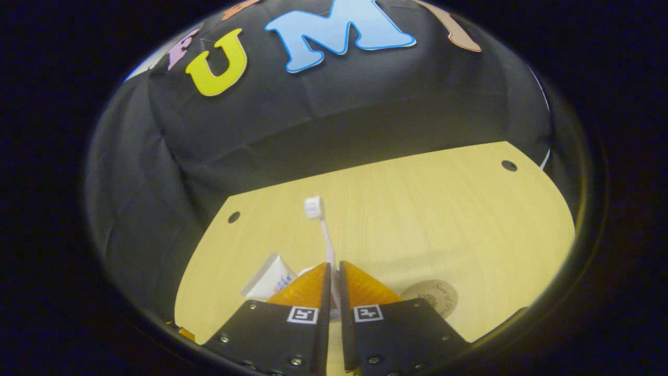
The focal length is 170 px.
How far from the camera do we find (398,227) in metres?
0.291

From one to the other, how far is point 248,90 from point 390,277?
0.616 metres

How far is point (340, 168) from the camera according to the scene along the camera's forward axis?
0.523 meters

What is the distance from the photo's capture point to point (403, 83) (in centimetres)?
31.0

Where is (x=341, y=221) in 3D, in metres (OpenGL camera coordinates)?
(0.014, -0.071, -0.350)

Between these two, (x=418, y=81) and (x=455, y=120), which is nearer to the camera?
(x=418, y=81)

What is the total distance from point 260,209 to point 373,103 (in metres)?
0.469

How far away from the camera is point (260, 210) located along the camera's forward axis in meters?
0.480

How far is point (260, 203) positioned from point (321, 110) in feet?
1.214

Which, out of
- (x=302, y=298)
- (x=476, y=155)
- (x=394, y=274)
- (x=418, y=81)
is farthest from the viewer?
(x=476, y=155)

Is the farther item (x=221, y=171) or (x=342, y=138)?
(x=221, y=171)

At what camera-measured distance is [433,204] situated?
0.987 feet

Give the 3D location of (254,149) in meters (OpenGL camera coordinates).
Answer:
(-0.269, 0.163, -0.502)

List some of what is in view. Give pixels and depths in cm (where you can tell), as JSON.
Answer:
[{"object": "toothbrush", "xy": [314, 208], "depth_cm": 15.3}, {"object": "toothpaste", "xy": [269, 277]}]

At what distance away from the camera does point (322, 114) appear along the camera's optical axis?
0.401 metres

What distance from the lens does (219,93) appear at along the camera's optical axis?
1.200 ft

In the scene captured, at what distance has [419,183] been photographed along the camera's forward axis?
1.195ft

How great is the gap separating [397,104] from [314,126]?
0.234m
